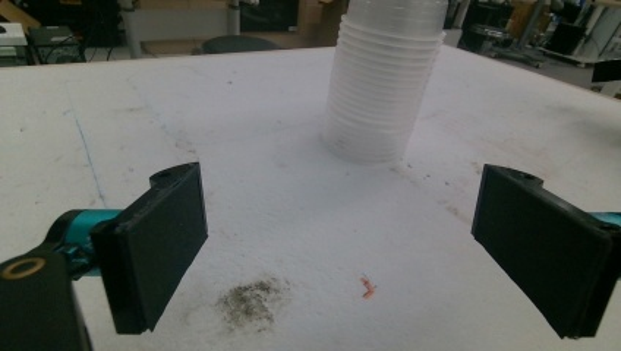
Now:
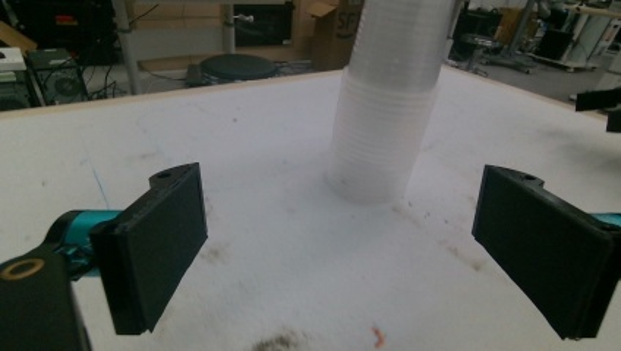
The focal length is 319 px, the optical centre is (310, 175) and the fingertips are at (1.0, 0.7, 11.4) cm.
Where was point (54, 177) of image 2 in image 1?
[34, 124]
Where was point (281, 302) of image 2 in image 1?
[264, 249]
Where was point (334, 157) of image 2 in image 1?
[330, 119]
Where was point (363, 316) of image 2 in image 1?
[353, 267]
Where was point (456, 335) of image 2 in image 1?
[452, 289]
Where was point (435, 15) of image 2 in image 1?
out of view
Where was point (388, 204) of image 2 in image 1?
[386, 164]
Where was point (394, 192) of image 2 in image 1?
[393, 154]
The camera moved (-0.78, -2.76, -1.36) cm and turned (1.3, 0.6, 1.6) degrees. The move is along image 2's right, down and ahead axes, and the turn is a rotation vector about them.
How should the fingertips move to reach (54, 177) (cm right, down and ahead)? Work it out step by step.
In image 1: (34, 124)
Lens distortion: small
Without the rotation = (34, 124) rotated by (-1.3, -0.6, -1.6) degrees = (28, 139)
Shift in y = 139 − 177 = -38 px
Pixels from centre = 139 − 175 = -36 px
Depth = (focal length × move down − pixels from centre × move ahead) ÷ shift = (319 × (-2.76) − (-36) × (-1.36)) ÷ (-38) = (-880.44 − 48.96) ÷ (-38) = -929.4 ÷ (-38) = 24.5 cm
Right of the camera ≈ -19.9 cm
Down from the camera ≈ 0.2 cm
From the fingertips = (right, down, depth) − fingertips = (-19.9, 0.2, 24.5) − (1.0, 0.7, 11.4) = (-20.9, -0.5, 13.1) cm
Between the fingers? no
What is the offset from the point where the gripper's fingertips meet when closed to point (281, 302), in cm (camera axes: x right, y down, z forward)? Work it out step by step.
In image 1: (264, 249)
Lens distortion: small
Without the rotation = (264, 249) rotated by (-1.3, -0.6, -1.6) degrees = (263, 258)
Shift in y = 258 − 302 = -44 px
Pixels from centre = 258 − 175 = 83 px
Depth = (focal length × move down − pixels from centre × move ahead) ÷ shift = (319 × (-2.76) − 83 × (-1.36)) ÷ (-44) = (-880.44 − (-112.88)) ÷ (-44) = -767.56 ÷ (-44) = 17.4 cm
Right of the camera = (x − centre x) × depth ÷ focal length = (281 − 310) × 17.4 ÷ 319 = -1.6 cm
Down from the camera = (y − centre y) × depth ÷ focal length = (302 − 175) × 17.4 ÷ 319 = 6.9 cm
From the fingertips = (right, down, depth) − fingertips = (-1.6, 6.9, 17.4) − (1.0, 0.7, 11.4) = (-2.6, 6.2, 6.0) cm
Between the fingers? no
